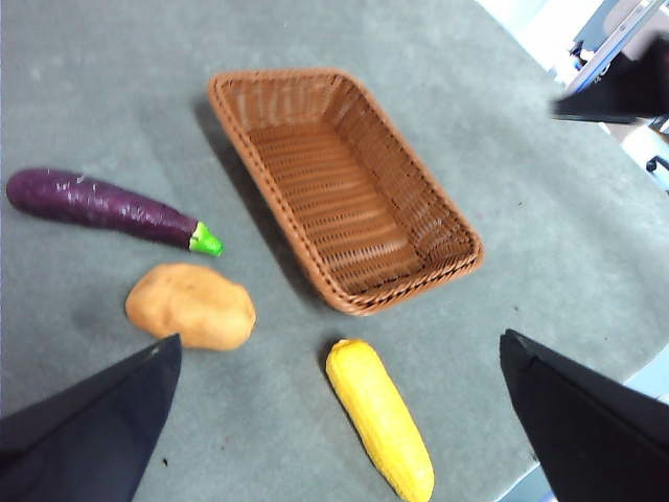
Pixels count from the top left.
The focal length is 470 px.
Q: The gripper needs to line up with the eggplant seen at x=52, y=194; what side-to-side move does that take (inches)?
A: About 9.0 in left.
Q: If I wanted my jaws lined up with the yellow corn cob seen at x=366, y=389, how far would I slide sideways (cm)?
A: Estimate: 1.9 cm right.
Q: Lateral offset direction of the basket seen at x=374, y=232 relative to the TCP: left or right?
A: Right!
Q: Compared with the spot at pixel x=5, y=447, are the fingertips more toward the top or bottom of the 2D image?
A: The fingertips are nearer the top of the 2D image than the spot at pixel x=5, y=447.
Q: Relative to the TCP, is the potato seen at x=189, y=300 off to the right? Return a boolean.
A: false
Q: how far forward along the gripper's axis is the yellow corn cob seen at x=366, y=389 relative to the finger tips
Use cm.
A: Roughly 19.7 cm.
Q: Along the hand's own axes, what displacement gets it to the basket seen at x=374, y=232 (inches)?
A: You'd move 1.4 in right, 3.7 in down and 15.2 in forward.
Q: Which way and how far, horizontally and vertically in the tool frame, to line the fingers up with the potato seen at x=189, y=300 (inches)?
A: To center the potato seen at x=189, y=300 on the tool axis, the gripper moves 4.3 in left and 3.2 in down.
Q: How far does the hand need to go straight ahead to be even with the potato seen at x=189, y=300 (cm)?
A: 19.3 cm ahead.
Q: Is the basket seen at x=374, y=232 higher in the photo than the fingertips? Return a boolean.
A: True.
